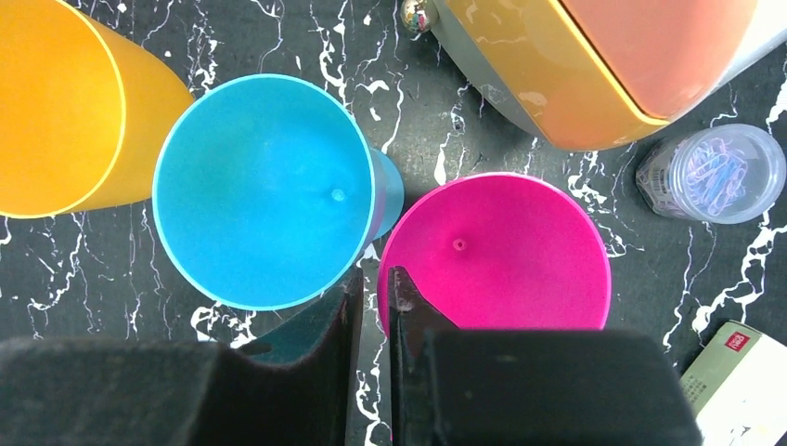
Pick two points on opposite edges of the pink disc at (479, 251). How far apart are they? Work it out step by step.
True size ≈ 7.8 cm
Edge pixels: (383, 253), (605, 249)
Size in the image = √((605 - 383)² + (253 - 249)²) = 222 px
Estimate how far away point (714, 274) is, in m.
0.296
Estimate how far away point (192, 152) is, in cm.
15.2
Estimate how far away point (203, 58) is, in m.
0.305
